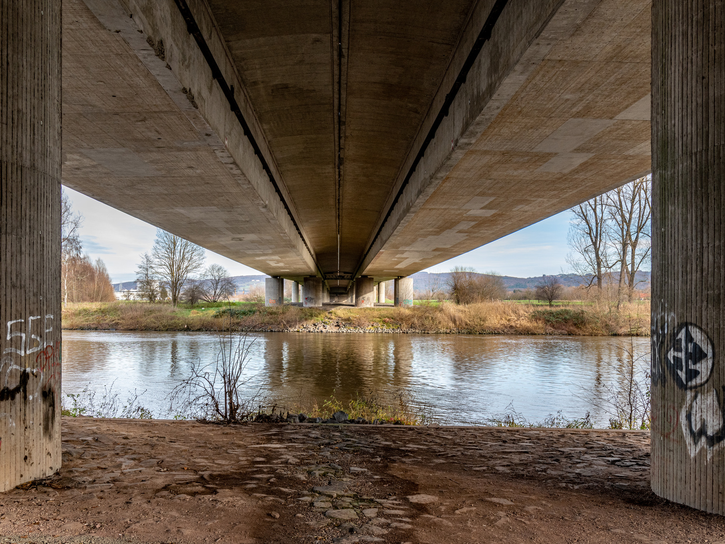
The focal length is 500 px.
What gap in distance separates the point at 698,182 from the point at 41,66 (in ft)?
19.1

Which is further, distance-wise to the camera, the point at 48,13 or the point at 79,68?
the point at 79,68

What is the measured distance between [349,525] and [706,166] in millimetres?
3944

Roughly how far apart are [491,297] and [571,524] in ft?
152

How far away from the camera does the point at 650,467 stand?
497 cm

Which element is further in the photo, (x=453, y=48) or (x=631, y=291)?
(x=631, y=291)

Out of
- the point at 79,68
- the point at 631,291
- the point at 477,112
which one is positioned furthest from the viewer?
the point at 631,291

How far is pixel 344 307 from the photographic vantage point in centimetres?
4351

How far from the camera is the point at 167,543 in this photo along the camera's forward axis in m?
3.18

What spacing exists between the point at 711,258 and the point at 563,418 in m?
7.98

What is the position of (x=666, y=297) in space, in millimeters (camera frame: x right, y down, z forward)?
(2644, 227, 4536)

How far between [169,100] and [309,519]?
227 inches

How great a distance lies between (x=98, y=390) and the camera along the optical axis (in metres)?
13.4

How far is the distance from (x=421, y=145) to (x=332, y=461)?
7.26 m

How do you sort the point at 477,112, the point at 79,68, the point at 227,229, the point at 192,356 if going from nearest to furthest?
1. the point at 79,68
2. the point at 477,112
3. the point at 227,229
4. the point at 192,356

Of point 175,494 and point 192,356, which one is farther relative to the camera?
point 192,356

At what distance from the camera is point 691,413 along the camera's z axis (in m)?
4.13

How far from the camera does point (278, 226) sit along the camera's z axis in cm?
1594

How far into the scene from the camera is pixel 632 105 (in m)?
7.92

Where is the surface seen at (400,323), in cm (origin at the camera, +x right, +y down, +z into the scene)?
(269, 374, 3682)

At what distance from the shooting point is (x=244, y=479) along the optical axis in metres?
4.62

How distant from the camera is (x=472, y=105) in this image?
24.5ft

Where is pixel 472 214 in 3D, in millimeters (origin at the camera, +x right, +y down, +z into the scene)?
(3300, -1734, 15408)
